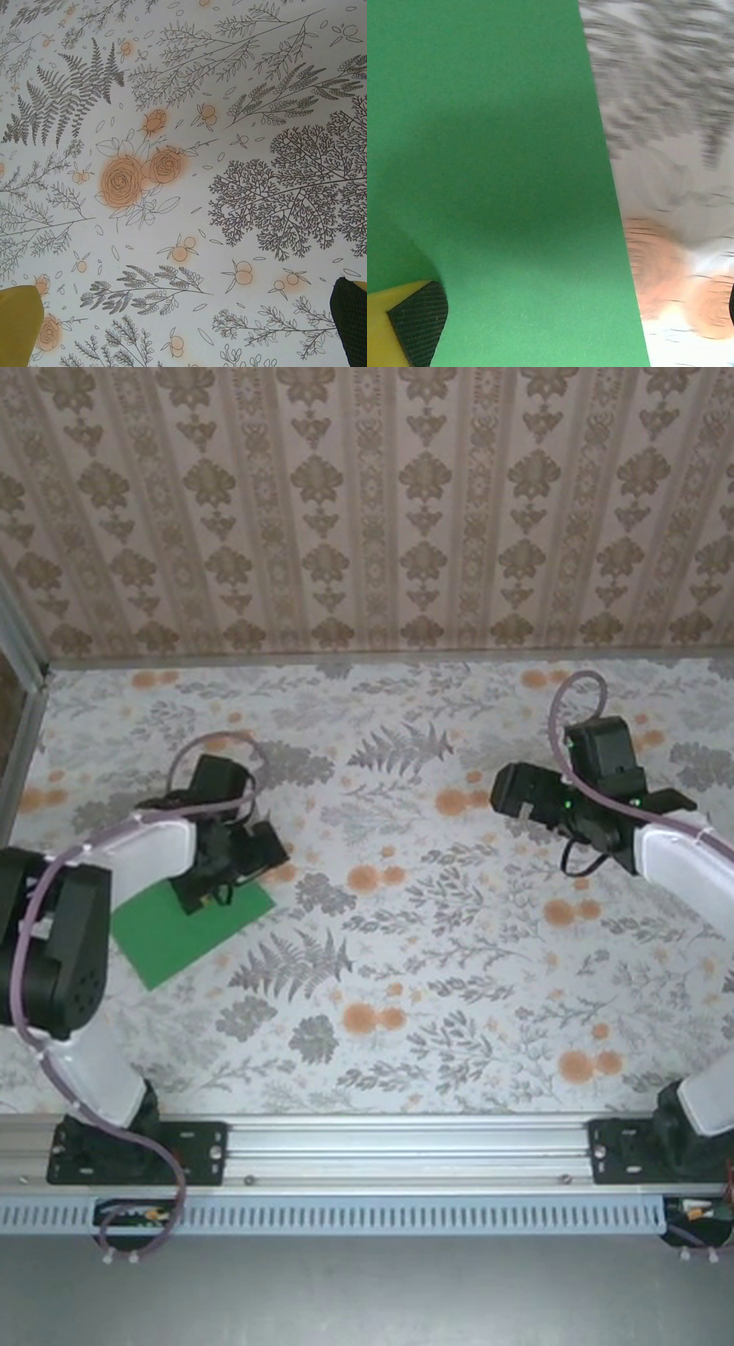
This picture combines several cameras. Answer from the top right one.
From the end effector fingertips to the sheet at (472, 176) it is 51 mm.
